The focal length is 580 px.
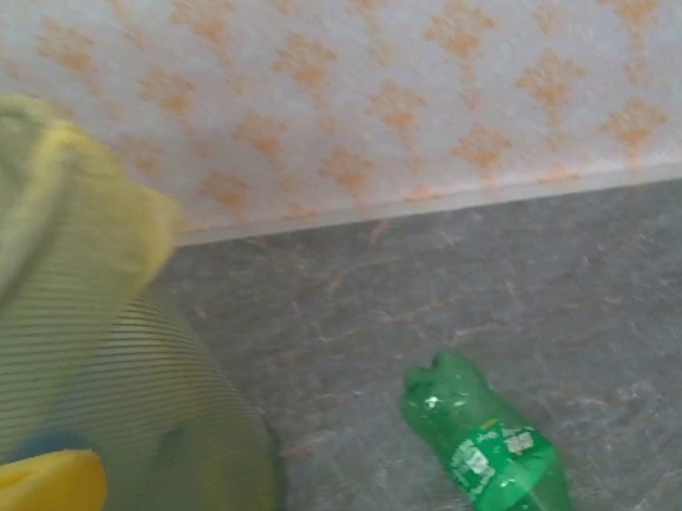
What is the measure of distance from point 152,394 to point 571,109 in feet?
1.424

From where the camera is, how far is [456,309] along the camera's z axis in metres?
0.488

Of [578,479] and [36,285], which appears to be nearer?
[36,285]

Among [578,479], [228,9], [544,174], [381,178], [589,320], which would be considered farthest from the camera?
[381,178]

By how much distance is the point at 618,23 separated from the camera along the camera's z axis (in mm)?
459

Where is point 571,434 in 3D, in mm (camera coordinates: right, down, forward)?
(159, 123, 384)

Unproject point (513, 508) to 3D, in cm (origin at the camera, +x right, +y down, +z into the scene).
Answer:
(10.2, 15.0, 33.1)

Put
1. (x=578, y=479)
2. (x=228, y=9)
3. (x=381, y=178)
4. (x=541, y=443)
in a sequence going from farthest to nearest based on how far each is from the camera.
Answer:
(x=381, y=178)
(x=228, y=9)
(x=578, y=479)
(x=541, y=443)

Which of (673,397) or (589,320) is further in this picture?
(589,320)

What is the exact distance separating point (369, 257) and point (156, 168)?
263 millimetres

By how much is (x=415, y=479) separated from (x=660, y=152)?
389mm

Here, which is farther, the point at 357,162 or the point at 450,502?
the point at 357,162

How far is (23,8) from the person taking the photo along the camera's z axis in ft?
1.771

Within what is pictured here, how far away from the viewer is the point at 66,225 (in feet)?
0.769

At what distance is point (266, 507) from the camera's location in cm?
39.6

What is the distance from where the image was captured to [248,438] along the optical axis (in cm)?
39.1

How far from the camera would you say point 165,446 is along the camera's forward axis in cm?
30.2

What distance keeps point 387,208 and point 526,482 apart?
0.342 m

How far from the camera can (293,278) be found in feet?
1.903

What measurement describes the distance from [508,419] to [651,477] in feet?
0.324

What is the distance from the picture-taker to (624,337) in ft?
1.373

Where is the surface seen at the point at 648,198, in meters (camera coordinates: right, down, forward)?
(0.279, -0.052, 0.502)

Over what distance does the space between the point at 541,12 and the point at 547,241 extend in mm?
193
